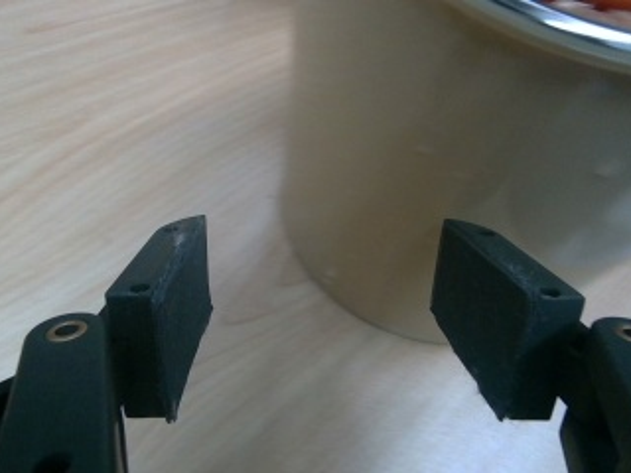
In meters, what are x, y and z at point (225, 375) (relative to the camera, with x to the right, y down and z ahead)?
(-0.033, 0.051, 0.154)

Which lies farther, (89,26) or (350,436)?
(89,26)

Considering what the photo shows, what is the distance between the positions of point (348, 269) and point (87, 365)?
0.115m

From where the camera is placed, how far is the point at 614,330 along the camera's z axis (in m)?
0.070

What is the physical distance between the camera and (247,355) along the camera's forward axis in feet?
0.521

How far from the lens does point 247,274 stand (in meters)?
0.178

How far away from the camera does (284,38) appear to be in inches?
10.87

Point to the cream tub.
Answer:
(495,168)

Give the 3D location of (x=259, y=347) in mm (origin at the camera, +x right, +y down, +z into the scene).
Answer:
(-22, 42, 162)

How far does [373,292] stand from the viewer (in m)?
0.163

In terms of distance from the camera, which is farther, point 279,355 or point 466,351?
point 279,355

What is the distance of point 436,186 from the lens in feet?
0.335

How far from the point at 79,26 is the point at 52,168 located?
11.9 centimetres

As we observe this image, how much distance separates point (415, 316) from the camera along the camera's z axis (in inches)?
6.44

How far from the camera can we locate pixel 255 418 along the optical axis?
0.147 meters

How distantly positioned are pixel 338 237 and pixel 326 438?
0.231 feet

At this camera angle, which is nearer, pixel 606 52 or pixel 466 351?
pixel 606 52
